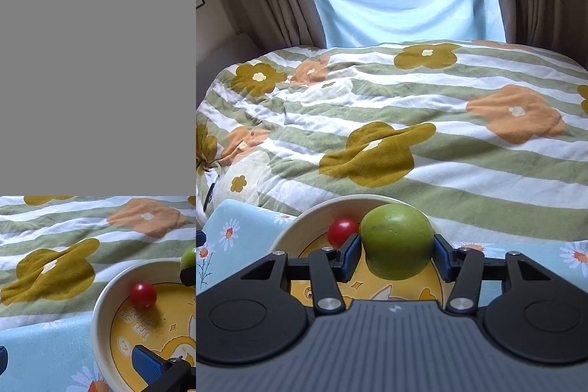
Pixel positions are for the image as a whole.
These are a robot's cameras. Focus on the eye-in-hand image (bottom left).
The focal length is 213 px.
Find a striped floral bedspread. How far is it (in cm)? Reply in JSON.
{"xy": [44, 228], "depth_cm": 72.3}
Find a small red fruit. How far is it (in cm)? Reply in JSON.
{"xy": [143, 295], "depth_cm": 23.0}
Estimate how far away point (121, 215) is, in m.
0.708
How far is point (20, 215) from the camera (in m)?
0.804
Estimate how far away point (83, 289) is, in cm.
51.0
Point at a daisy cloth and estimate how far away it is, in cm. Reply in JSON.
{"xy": [42, 353], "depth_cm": 23.6}
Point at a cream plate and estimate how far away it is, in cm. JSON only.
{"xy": [101, 308], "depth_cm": 22.2}
